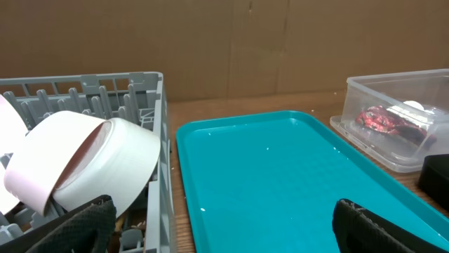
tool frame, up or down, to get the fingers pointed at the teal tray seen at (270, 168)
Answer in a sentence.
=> Shift down.
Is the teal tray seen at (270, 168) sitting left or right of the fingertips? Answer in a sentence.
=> Pretty sure it's right.
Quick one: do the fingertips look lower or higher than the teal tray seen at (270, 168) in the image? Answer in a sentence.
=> In the image, the fingertips appear lower than the teal tray seen at (270, 168).
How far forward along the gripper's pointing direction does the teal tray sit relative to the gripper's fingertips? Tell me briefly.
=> Looks like 0.238 metres.
